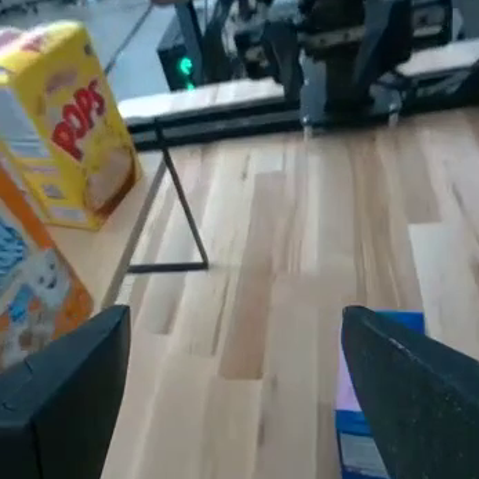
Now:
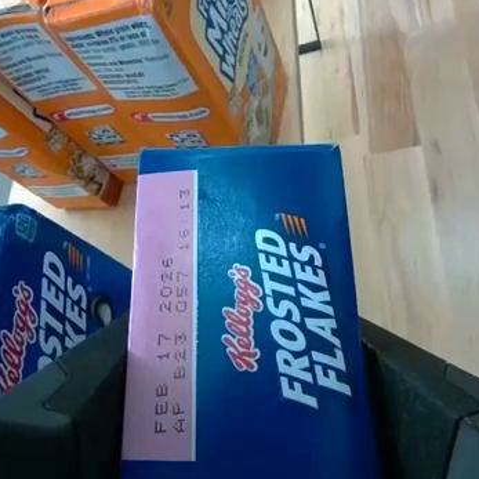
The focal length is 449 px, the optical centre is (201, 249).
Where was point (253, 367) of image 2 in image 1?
out of view
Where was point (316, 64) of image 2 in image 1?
[199, 281]
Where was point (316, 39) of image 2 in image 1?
[201, 260]
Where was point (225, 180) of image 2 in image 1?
out of view
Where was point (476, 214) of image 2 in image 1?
[293, 463]
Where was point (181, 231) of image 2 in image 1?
out of view
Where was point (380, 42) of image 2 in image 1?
[255, 276]
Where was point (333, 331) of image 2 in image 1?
moved
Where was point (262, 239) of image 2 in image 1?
out of view
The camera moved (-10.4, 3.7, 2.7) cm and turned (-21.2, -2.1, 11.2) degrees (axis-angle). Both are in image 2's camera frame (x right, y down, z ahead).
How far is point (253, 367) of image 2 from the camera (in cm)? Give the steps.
Same point in image 1: out of view, so can't triangulate
Depth by eye ≈ 7.8 cm
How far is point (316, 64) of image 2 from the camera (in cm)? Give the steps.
Same point in image 1: (199, 281)
Lens distortion: small
Corrected for the turn = (199, 281) rotated by (21.2, 2.1, -11.2) degrees = (205, 110)
Disparity in x = 205 − 316 = -111 px
Pixels from centre = 205 − 201 = 4 px
Depth = (focal length × move right − pixels from centre × move ahead) / disparity = (449 × (-10.4) − 4 × 2.7) / (-111) = (-4669.6 − 10.8) / (-111) = -4680.4 / (-111) = 42.2 cm
